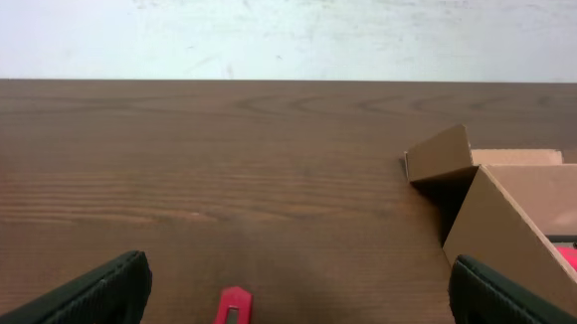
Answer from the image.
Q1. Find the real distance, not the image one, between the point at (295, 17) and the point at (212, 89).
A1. 18.7 cm

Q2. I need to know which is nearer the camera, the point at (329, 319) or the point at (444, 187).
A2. the point at (329, 319)

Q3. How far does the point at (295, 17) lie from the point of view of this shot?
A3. 52.8 cm

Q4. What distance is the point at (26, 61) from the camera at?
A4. 56.7 cm

